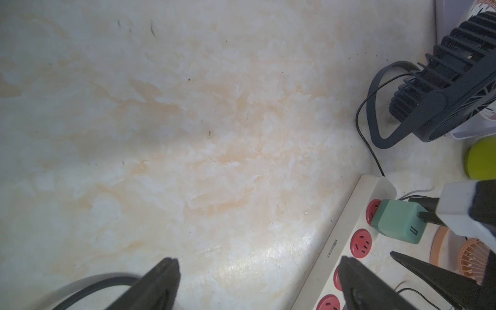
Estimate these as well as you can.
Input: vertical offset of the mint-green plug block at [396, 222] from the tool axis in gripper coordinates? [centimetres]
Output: 6.7 centimetres down
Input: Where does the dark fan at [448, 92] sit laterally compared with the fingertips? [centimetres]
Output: 20.3 centimetres to the right
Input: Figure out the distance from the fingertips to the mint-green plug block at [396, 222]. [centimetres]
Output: 20.9 centimetres
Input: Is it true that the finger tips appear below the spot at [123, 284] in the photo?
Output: no
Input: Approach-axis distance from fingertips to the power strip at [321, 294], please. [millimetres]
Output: 58 millimetres
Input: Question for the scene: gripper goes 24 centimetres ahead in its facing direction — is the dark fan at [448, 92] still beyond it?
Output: no
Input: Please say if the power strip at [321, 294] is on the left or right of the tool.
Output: right
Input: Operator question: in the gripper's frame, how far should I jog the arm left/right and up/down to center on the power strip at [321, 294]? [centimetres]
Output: 8.3 centimetres to the right and 14.2 centimetres down
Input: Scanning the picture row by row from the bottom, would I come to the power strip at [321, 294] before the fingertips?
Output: yes
